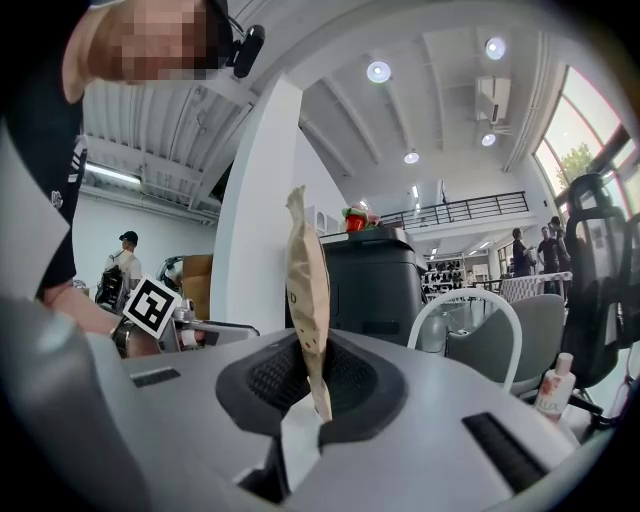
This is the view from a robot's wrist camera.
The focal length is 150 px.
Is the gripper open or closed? Closed on a tan packet
How far away does the surface at (206, 232) sit from the point where this was shot? 3.35 m
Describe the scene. A wide-angle view shows a gripper in a bright, white, high-ceilinged room with large windows and an upper railing. A person leans in at the left with their face blurred, and other people stand in the background. Chairs, a dark bin-like or machine-like object, a bottle and a black-and-white square marker are also visible.
How far does the packet @ (306, 291) lie from the point of view of this shot? 0.08 m
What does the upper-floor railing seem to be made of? Dark metal
